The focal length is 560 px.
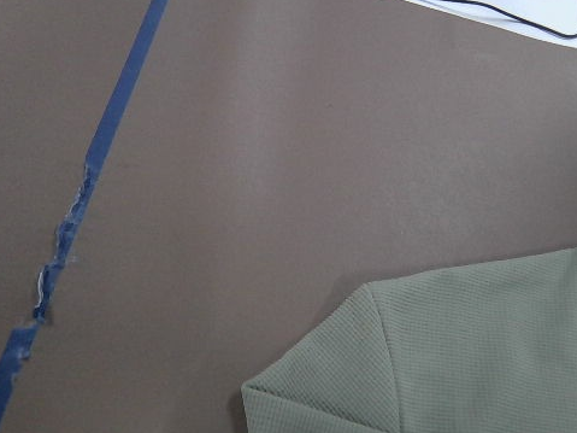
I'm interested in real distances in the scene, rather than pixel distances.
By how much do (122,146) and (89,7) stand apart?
10.5cm

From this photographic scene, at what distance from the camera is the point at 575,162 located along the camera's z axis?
1.208 feet

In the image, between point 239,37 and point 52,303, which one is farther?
point 239,37

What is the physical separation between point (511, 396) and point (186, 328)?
0.165 meters

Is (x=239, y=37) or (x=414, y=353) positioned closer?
(x=414, y=353)

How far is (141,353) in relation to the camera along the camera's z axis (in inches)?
10.03

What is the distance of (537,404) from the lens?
281mm

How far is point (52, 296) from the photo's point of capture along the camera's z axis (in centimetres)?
25.9

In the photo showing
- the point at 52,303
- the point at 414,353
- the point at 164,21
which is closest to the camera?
the point at 52,303

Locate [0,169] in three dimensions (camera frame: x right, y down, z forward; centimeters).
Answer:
(-14.5, -2.4, 28.4)

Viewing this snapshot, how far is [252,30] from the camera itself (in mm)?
364

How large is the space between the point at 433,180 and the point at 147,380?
0.198m

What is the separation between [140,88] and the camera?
0.325 m

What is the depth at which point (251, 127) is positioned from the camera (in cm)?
32.8

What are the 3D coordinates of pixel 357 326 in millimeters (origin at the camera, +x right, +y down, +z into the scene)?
(35, 55, 281)

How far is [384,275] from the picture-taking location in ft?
0.984

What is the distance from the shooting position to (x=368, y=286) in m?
0.293

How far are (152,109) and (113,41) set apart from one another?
54 mm

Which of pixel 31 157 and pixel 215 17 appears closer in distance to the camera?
pixel 31 157

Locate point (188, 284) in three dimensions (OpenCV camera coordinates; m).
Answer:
(-0.049, 0.033, 0.275)

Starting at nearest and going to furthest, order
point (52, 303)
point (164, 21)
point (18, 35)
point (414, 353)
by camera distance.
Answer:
point (52, 303) < point (414, 353) < point (18, 35) < point (164, 21)

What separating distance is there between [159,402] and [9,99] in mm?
182

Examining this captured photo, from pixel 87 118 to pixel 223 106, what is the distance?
7.6 centimetres
